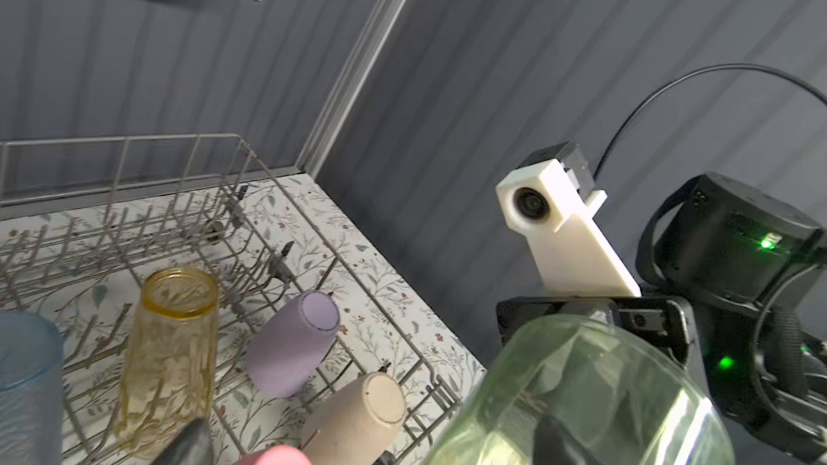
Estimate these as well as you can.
L/R of the lavender tumbler w.r.t. gripper	left
